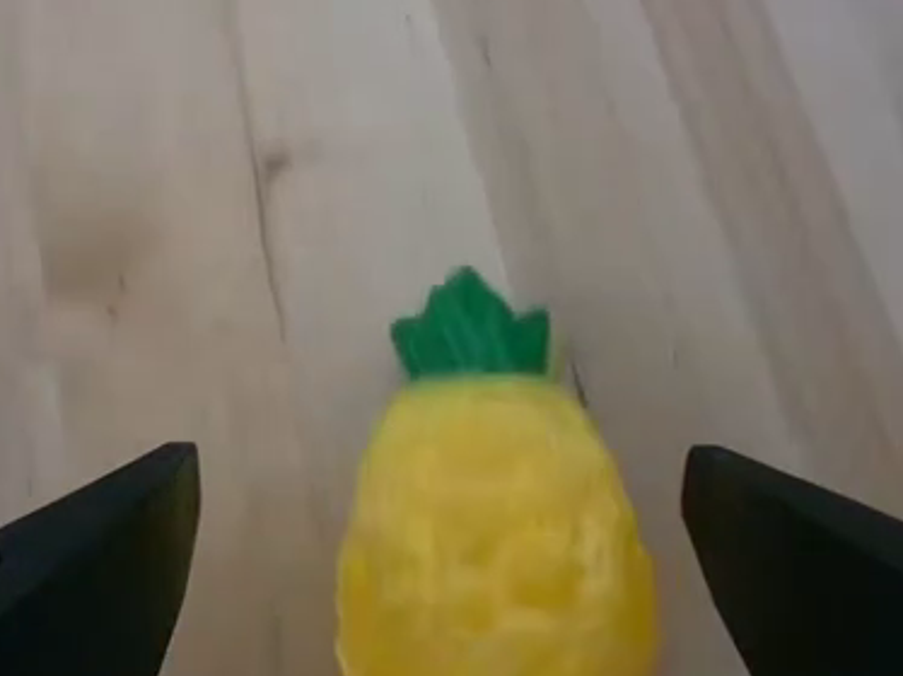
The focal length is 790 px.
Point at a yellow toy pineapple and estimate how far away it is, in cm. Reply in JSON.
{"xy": [493, 532], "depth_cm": 10.1}
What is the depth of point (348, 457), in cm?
15.2
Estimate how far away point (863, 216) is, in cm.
16.5
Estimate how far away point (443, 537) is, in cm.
10.1
